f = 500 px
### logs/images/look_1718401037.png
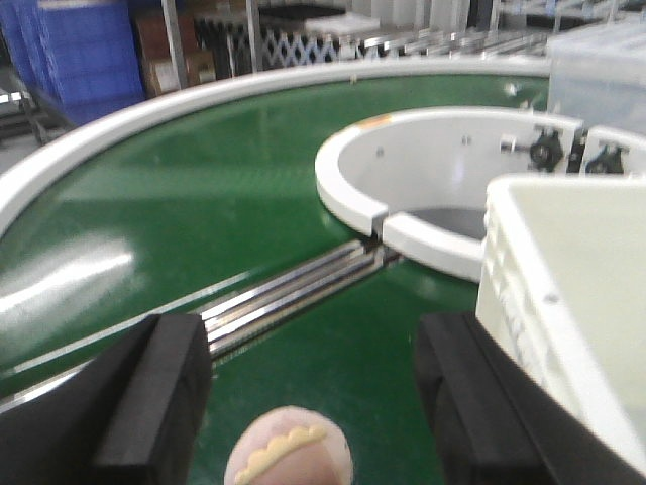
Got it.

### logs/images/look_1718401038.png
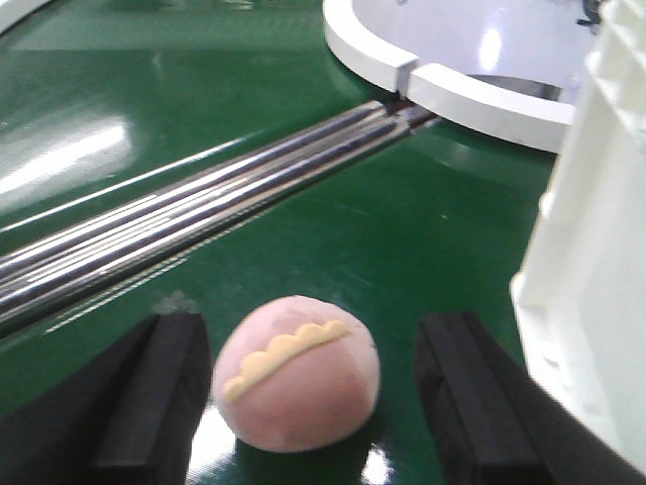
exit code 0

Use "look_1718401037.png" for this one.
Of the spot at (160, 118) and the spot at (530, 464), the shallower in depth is the spot at (530, 464).
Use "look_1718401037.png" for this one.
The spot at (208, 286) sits 64 centimetres from the camera.
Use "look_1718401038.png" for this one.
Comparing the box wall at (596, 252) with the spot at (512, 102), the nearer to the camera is the box wall at (596, 252).
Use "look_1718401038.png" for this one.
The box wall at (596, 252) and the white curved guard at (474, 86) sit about 29 centimetres from each other.
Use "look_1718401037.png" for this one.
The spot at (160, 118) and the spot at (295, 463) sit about 105 centimetres from each other.
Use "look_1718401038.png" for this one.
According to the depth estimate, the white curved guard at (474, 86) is 51 centimetres from the camera.
